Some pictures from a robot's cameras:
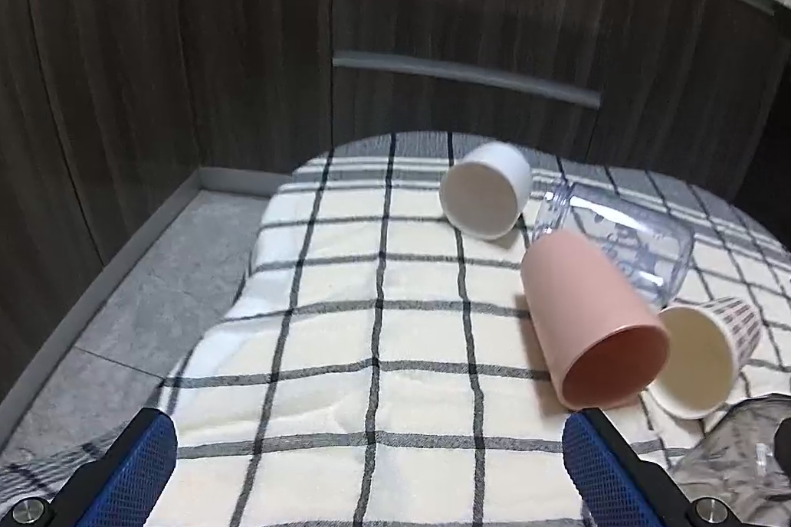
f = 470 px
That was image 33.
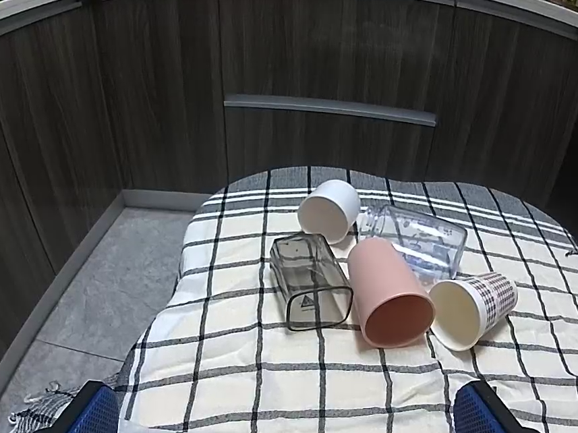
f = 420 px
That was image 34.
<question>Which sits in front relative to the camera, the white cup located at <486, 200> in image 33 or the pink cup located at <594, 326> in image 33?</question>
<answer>The pink cup.</answer>
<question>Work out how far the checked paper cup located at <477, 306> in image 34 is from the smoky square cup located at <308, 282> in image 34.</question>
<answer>0.183 m.</answer>
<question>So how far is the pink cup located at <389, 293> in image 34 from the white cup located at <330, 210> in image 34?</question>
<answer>0.160 m.</answer>
